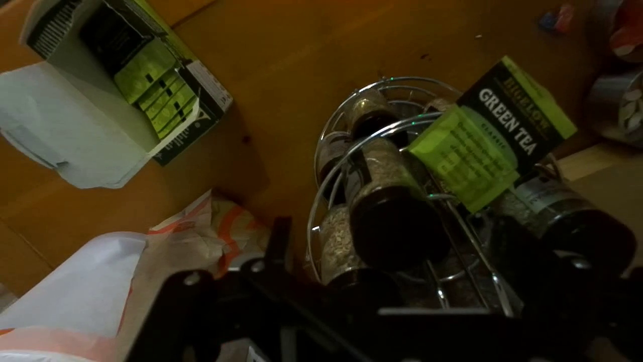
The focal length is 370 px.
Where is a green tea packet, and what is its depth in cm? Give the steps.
Location: (152, 61)
Opposite edges: (132, 58), (154, 82)
Size in the image = sqrt((154 - 132)**2 + (82 - 58)**2) = 33 px
Actual size ~ 2.9 cm
Distance = focal length * actual size / size in the image = 370 * 2.9 / 33 = 32.5 cm
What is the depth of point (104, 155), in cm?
27.6
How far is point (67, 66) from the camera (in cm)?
29.5
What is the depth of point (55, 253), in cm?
47.0
